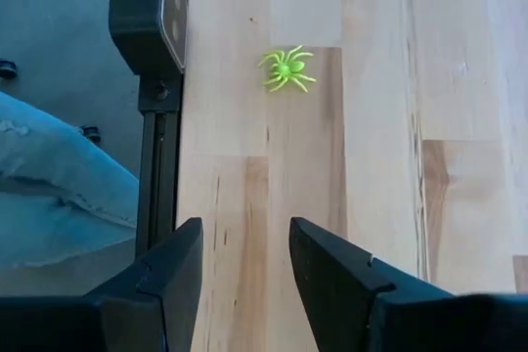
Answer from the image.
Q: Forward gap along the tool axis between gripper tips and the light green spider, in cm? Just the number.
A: 10.3
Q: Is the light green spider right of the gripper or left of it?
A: right
